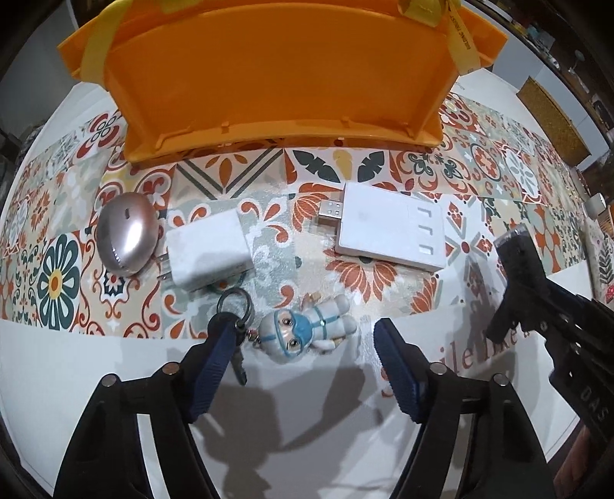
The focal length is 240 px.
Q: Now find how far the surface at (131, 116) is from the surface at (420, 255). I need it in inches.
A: 8.8 inches
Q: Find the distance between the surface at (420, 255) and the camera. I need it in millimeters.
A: 138 millimeters
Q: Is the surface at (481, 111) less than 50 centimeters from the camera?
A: yes
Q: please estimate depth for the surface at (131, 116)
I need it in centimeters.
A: 11.1 centimeters
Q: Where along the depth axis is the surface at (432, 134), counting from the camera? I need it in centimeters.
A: 17.3 centimeters
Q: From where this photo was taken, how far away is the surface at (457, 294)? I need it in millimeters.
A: 149 millimeters
